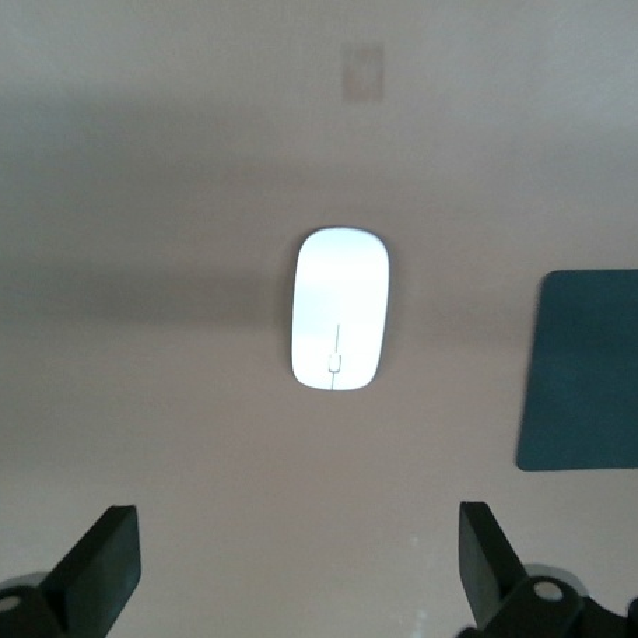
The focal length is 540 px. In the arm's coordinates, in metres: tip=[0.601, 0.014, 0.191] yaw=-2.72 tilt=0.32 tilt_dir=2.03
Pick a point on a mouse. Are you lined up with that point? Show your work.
Mouse: at (342, 274)
Where the gripper would land: (314, 285)
Offset right in the image ≈ 0.018 m
Offset up in the image ≈ 0.006 m
Image right, in the arm's axes = (cos(yaw), sin(yaw)) = (cos(-2.72), sin(-2.72)) = (-0.912, -0.409)
Image up, in the arm's axes = (-sin(yaw), cos(yaw)) = (0.409, -0.912)
Move = offset right * image right + offset up * image up = 0.018 * (-0.912, -0.409) + 0.006 * (0.409, -0.912) = (-0.014, -0.013) m
Goal = tip + move = (0.601, 0.014) + (-0.014, -0.013) = (0.587, 0.001) m
Length of the move = sqrt((-0.014)^2 + (-0.013)^2) = 0.019 m
Lined up (within 0.02 m)? 0.019 < 0.02, so yes
